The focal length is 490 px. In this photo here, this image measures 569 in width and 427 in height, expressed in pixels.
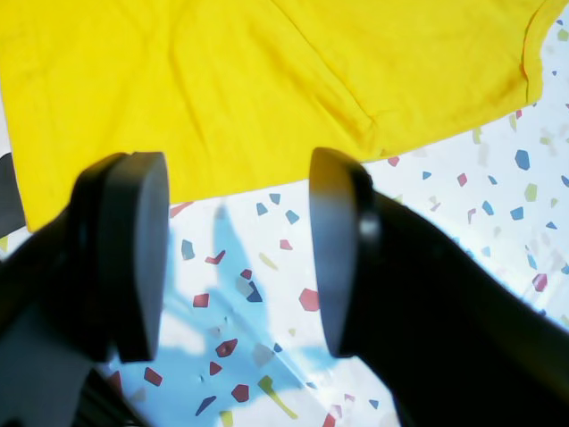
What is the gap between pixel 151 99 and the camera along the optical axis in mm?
261

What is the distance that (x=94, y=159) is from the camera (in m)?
0.243

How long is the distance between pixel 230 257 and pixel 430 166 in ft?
0.504

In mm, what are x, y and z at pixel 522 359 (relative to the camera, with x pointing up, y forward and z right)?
(-17, 61, 28)

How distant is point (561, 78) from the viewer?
400 millimetres

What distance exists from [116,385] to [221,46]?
0.195m

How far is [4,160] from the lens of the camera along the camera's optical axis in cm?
22.7

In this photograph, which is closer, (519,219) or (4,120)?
(4,120)

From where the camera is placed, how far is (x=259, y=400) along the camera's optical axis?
0.890 ft

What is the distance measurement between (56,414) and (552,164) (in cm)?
39.1

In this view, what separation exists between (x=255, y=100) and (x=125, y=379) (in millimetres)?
169

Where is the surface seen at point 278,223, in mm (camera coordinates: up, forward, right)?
(-6, 287, -5)

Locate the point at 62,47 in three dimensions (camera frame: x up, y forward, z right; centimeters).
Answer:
(8.7, 24.3, -11.7)

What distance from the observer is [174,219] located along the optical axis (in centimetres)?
26.1

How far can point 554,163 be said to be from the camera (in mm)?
385

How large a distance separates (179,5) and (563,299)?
0.328 meters

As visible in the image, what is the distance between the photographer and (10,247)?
0.224m

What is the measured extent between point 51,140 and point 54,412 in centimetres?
18.9

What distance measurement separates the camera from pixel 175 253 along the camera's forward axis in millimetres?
259
